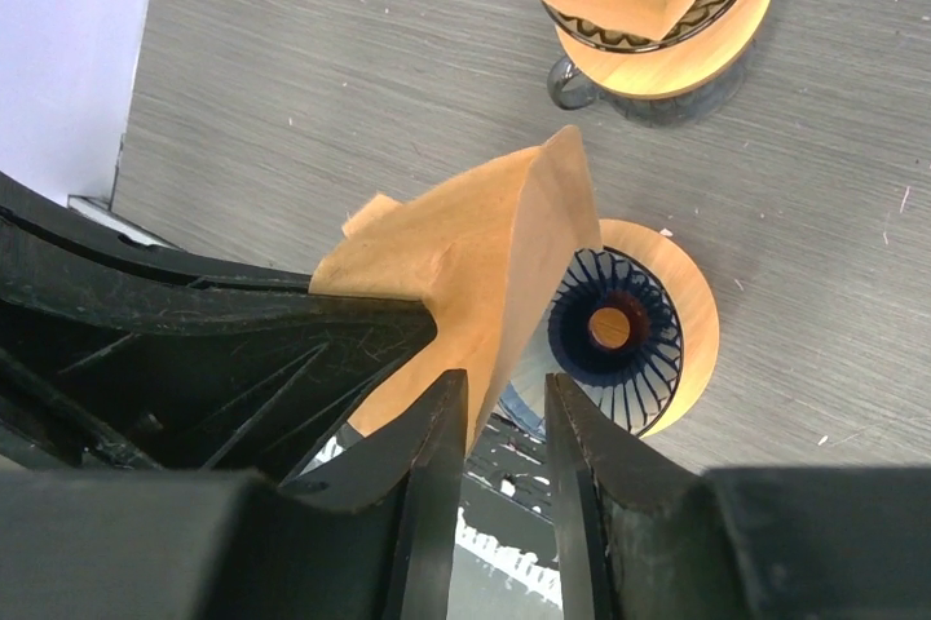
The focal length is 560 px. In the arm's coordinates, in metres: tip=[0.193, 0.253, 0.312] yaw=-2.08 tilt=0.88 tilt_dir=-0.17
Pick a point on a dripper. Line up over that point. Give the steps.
Dripper: at (626, 330)
Going straight down, the gripper lands at: (626, 332)
Error right in the picture ≈ -0.001 m
Error up in the picture ≈ 0.002 m
Picture right, in the arm's axes = (cos(yaw), sin(yaw)) = (cos(-2.08), sin(-2.08)) = (-0.487, -0.873)
Picture up, in the arm's axes = (-sin(yaw), cos(yaw)) = (0.873, -0.487)
Move = error right × picture right + error up × picture up = -0.001 × (-0.487, -0.873) + 0.002 × (0.873, -0.487) = (0.002, 0.000) m
Goal = tip + move = (0.193, 0.253) + (0.002, 0.000) = (0.195, 0.253) m
Length of the move = √(0.002² + 0.000²) = 0.002 m
Lined up to begin with (within 0.02 m)? 0.002 < 0.02, so yes
